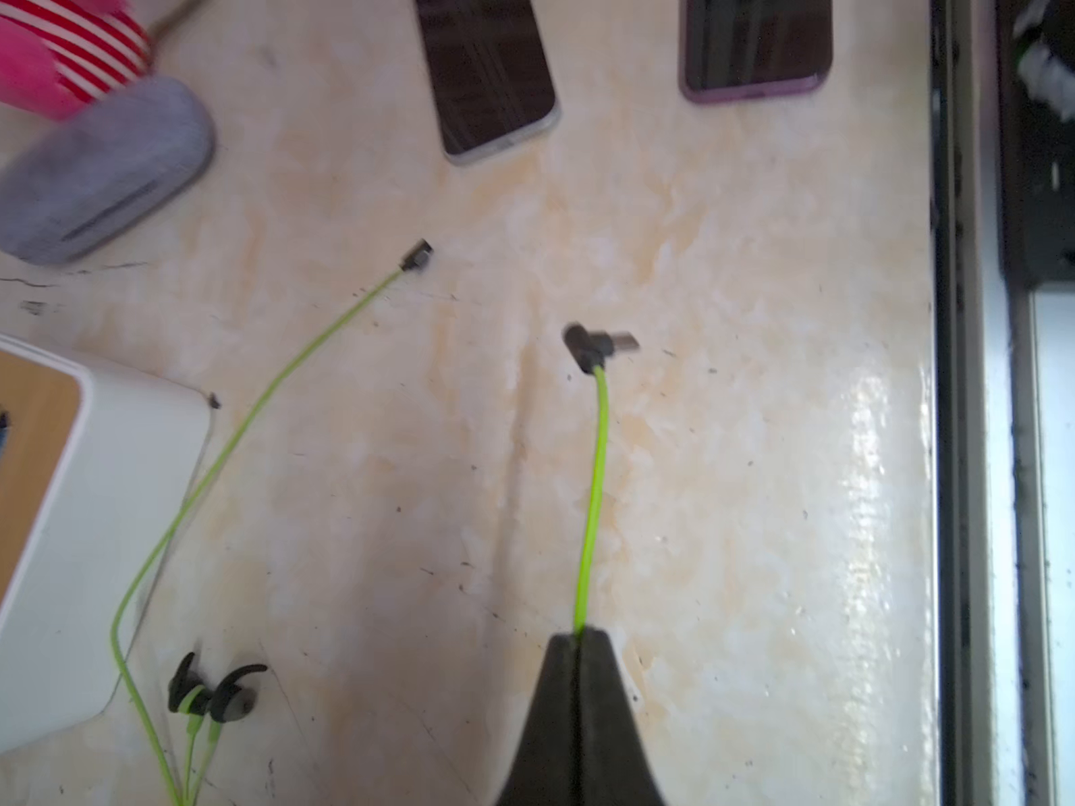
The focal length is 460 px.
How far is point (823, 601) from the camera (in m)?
0.19
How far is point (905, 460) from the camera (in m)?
0.19
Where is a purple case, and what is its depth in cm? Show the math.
Location: (754, 49)
Edge pixels: (679, 51), (832, 51)
Span in pixels = 832 - 679 = 153 px
Physical span ≈ 7.3 cm
Depth = focal length · physical span / span in pixels = 460 · 7.3 / 153 = 21.9 cm
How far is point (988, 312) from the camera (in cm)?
18.9
